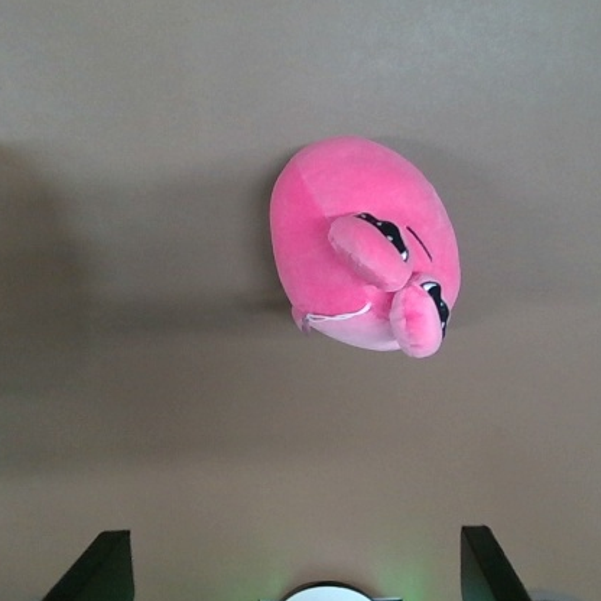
the toy at (369,244) ahead of fingertips along the gripper's pointing direction = 0.196 m
the toy at (369,244) L-R distance from jaws = right by 0.034 m
Wrist-cam up/down from the tool axis toward the toy at (369,244) = up
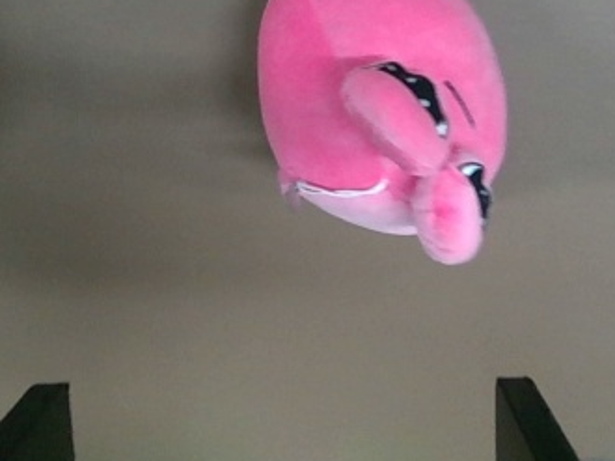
the toy at (373,103) ahead of fingertips along the gripper's pointing direction = 0.177 m
the toy at (373,103) L-R distance from jaws = right by 0.031 m
Wrist-cam up/down from the tool axis toward the toy at (373,103) = up
